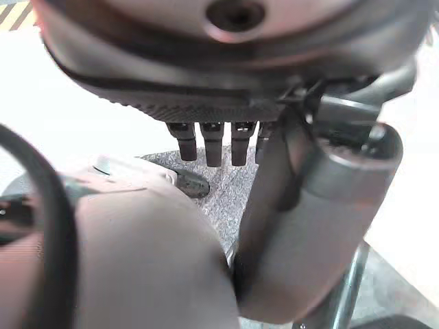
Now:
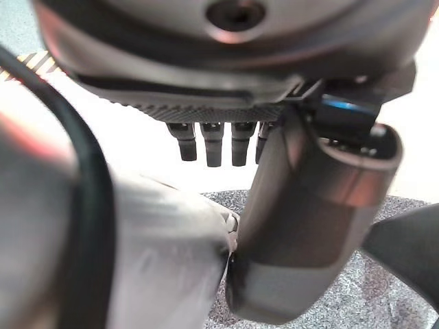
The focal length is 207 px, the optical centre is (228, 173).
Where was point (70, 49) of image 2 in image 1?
on the gripper
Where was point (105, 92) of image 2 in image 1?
on the gripper
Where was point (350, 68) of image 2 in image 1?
on the gripper
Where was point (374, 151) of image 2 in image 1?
on the gripper
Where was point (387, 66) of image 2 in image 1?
on the gripper
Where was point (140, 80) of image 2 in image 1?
on the gripper
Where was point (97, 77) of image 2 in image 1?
on the gripper
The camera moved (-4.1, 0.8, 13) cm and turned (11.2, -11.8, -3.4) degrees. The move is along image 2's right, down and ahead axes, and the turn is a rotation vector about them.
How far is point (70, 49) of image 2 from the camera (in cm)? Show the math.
In image 1: it moves with the camera, so can't triangulate
Depth ≈ 6.0 cm
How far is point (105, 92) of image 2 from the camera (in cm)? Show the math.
In image 1: it moves with the camera, so can't triangulate
Depth ≈ 7.2 cm
